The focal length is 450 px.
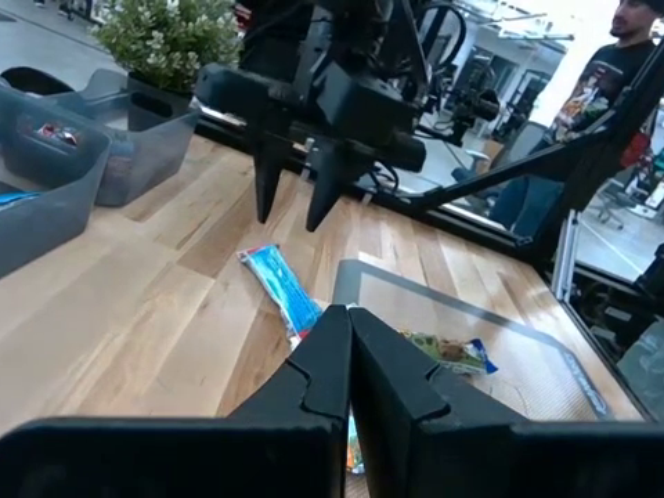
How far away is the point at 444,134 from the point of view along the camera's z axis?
74.20 inches

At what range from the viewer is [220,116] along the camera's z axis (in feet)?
2.523

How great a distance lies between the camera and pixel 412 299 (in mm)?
504

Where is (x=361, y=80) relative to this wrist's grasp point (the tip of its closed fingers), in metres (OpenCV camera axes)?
(0.014, -0.132, 0.190)

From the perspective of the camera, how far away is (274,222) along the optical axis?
1.793 feet

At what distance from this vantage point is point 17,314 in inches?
10.96

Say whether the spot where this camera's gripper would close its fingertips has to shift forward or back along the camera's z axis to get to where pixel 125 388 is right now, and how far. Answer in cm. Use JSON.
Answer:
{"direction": "forward", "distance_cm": 15.4}

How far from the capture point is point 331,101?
311mm

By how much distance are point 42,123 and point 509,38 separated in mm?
3967

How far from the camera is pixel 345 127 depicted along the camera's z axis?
30.4 centimetres

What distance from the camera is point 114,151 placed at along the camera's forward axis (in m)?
0.403

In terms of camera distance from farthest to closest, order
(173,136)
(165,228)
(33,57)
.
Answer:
(33,57) > (173,136) > (165,228)

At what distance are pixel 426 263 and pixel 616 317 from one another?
423 mm

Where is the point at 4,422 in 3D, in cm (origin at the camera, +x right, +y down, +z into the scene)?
(-16.6, 8.8, 21.8)

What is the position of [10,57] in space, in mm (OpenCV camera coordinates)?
(-2492, -1486, 3342)

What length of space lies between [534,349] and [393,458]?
0.501 meters

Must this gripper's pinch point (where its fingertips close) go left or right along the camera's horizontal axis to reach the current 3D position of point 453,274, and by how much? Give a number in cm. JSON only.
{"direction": "right", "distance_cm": 15.8}

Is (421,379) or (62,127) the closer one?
(421,379)

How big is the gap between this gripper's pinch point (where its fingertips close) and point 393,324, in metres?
0.343

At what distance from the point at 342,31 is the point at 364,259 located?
279 millimetres

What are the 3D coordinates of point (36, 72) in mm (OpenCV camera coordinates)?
(-376, -225, 552)

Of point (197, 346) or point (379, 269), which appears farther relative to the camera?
point (379, 269)

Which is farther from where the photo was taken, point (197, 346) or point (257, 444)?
point (197, 346)

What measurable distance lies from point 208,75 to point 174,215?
0.197m

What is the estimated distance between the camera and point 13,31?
4034mm

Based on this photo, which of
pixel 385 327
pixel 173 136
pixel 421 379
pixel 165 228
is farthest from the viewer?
pixel 173 136

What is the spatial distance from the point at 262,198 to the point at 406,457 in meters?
0.314
